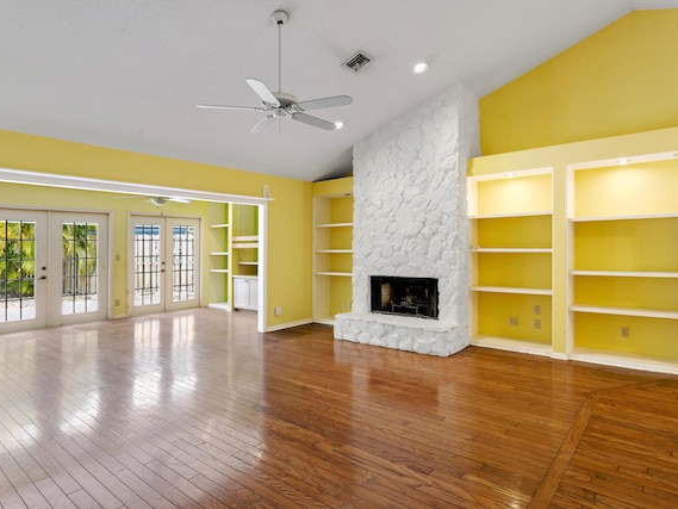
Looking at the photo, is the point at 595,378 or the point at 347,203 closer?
the point at 595,378

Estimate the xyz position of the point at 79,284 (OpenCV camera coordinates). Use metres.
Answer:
(-5.04, 0.58, 7.86)

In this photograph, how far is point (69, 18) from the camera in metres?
3.20

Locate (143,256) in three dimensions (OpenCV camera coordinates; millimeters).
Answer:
(-4298, 52, 8873)

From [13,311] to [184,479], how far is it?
662 centimetres

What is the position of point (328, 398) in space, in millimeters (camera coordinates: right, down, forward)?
(-98, 1363, 3755)

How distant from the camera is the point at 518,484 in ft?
7.65

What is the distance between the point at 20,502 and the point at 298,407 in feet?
6.26

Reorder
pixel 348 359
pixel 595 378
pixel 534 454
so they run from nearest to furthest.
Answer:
pixel 534 454 → pixel 595 378 → pixel 348 359

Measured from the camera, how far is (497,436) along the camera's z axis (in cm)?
292

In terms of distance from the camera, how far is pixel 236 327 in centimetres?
731

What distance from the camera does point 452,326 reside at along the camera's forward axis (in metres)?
5.28

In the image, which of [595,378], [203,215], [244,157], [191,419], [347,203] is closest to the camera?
[191,419]

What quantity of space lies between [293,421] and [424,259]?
10.4ft

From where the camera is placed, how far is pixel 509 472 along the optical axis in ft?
8.06

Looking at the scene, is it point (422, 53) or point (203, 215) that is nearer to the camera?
point (422, 53)

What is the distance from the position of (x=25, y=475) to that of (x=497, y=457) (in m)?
3.04

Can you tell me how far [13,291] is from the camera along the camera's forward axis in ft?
23.1

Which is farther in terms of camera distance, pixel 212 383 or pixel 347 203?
pixel 347 203

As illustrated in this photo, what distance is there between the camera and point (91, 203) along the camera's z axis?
25.9 ft

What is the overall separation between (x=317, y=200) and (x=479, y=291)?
3.43m

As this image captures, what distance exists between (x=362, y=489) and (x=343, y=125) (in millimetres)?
4801

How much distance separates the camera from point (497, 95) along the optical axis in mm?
5889
